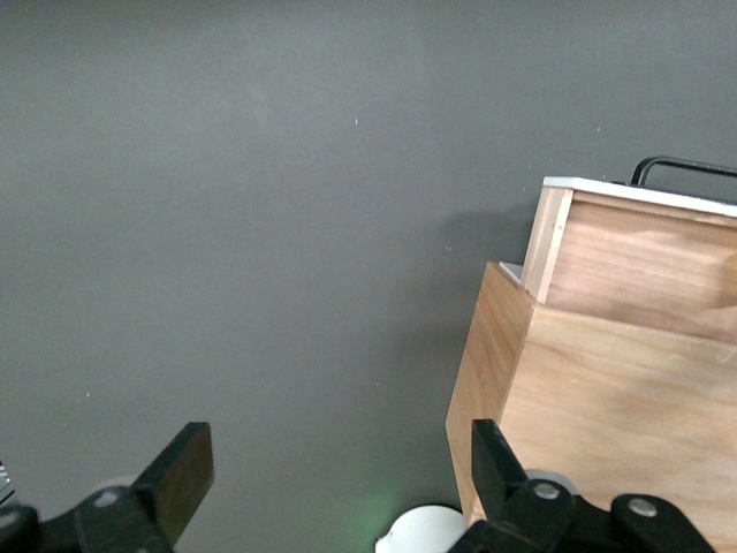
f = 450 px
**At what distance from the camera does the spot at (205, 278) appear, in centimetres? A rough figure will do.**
63

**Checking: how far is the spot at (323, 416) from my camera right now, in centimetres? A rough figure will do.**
67

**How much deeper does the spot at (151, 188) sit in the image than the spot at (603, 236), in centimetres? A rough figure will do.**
13

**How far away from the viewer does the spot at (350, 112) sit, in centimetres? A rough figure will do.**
56

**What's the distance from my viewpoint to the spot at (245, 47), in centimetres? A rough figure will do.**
55

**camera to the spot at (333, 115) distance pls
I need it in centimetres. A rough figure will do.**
57

